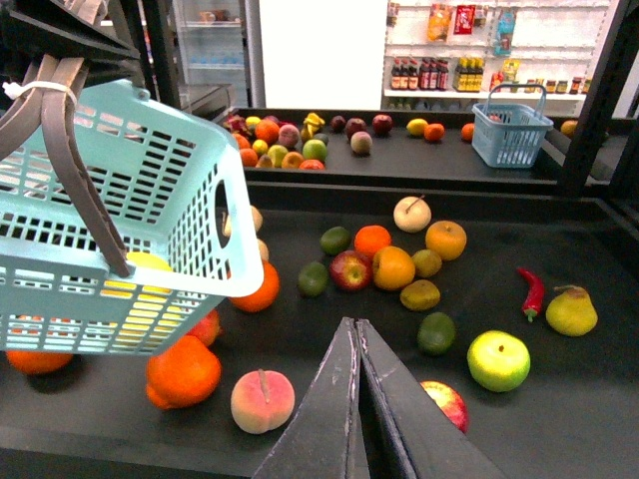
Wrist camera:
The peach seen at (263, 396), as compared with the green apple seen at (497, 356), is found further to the left in the image.
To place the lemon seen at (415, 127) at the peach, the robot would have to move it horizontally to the left in the image.
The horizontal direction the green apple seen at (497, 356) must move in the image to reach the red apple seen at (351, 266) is left.
